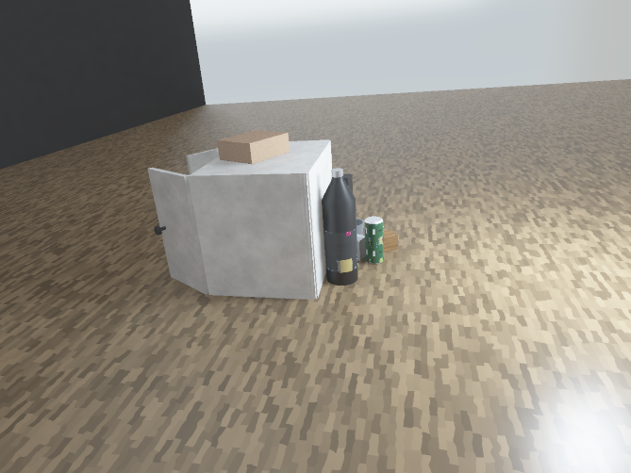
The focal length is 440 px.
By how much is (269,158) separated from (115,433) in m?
0.726

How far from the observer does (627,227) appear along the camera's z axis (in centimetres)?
142.5

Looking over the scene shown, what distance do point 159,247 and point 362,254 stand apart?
71.2 cm

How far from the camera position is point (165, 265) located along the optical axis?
1383mm

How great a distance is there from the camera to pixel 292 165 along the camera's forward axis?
1.085 m

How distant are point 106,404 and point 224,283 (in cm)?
42.2

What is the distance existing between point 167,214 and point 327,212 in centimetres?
44.0

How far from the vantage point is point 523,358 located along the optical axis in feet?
2.938

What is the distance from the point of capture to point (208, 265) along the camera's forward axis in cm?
115.5

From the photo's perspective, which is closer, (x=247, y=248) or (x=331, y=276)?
(x=247, y=248)

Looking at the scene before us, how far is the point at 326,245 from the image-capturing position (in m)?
1.174

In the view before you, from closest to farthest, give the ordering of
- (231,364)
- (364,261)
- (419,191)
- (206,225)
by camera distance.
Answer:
(231,364)
(206,225)
(364,261)
(419,191)

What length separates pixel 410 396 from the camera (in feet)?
2.682

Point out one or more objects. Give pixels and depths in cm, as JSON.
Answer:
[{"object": "can", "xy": [373, 240], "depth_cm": 126.5}, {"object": "bottle", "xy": [340, 231], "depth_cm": 113.5}, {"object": "box", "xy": [253, 146], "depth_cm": 111.5}]

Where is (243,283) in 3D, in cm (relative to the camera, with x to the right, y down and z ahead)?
(-19.0, 12.4, 115.9)

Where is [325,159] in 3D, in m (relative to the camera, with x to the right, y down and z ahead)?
(0.029, -0.219, 1.253)

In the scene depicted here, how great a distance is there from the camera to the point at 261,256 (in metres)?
1.116

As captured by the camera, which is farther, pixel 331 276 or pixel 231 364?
pixel 331 276
